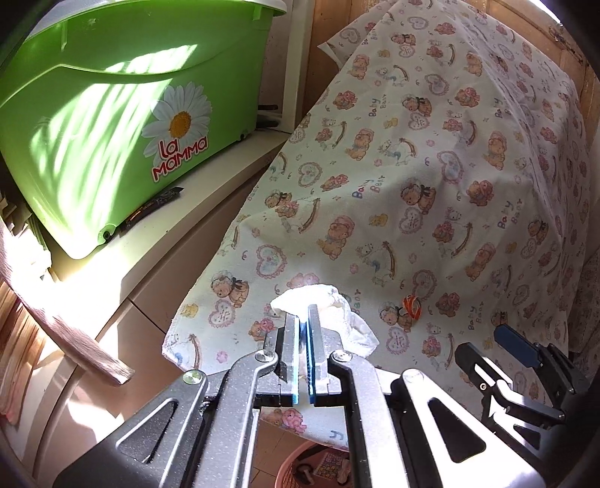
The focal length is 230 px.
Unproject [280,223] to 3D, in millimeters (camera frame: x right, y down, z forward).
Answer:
(-18, -27, 234)

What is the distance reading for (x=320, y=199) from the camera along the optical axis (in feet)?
0.724

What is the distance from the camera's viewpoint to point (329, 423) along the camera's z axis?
14.5 cm

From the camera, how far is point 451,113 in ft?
0.622

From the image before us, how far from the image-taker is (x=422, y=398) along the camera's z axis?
0.175ft

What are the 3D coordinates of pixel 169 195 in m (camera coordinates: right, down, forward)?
(-0.167, -0.071, 0.260)

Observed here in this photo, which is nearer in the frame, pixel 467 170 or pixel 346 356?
pixel 346 356

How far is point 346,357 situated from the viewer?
7.9 cm

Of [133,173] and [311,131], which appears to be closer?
[133,173]

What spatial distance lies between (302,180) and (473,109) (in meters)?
0.239

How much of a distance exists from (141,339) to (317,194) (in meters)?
0.290

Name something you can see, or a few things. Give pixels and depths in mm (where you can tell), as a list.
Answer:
- pink basket (315, 466)
- small orange-and-white wrapper (411, 303): 209 mm
- bear-print cloth (431, 169): 182 mm
- white cabinet (150, 263): 223 mm
- dark flat packet (150, 210): 247 mm
- crumpled white tissue (338, 304): 133 mm

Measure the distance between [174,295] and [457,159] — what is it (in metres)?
0.381

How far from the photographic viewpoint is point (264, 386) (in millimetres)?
68

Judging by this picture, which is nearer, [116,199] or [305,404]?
[305,404]

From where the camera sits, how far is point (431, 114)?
0.204 metres

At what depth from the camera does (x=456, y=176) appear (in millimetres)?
177

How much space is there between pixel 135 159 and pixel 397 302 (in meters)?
0.326
